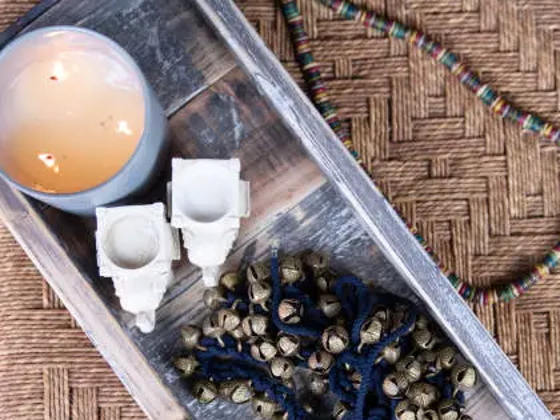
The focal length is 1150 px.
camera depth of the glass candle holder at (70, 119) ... 60.2 centimeters
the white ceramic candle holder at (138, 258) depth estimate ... 59.6 centimeters
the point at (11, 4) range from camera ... 75.0 centimeters
